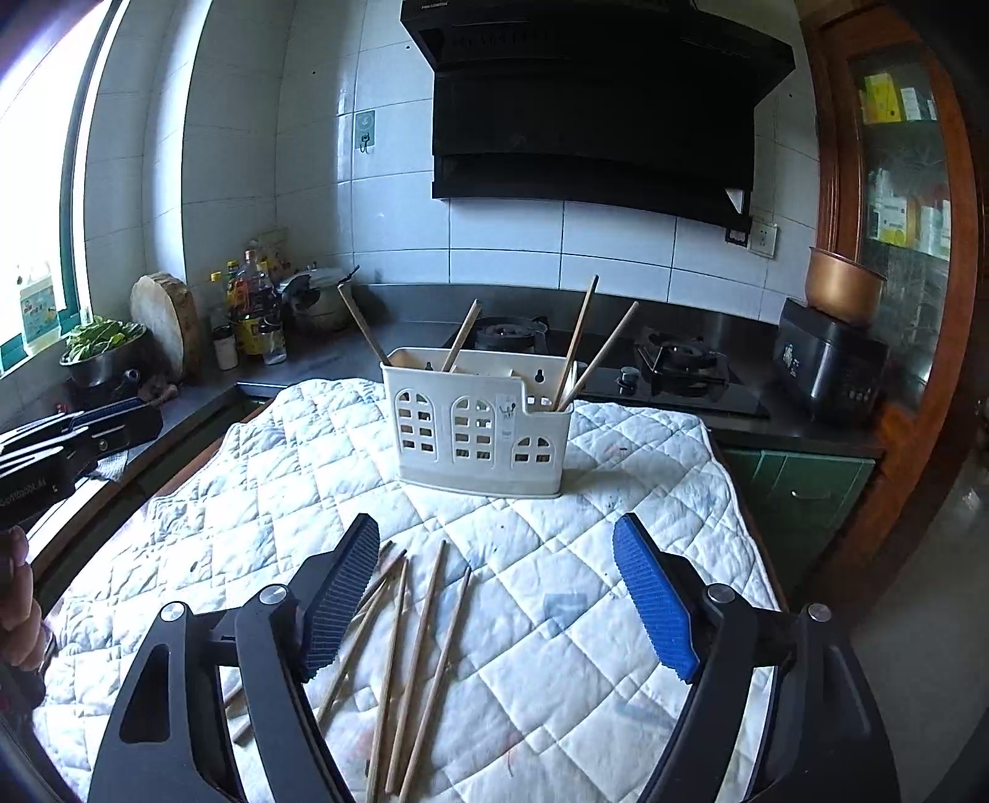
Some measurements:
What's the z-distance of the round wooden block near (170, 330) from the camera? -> 641 mm
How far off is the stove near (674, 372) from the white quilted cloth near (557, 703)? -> 748 mm
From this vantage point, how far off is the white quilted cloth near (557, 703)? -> 212 mm
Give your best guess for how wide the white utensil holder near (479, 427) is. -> 183 mm
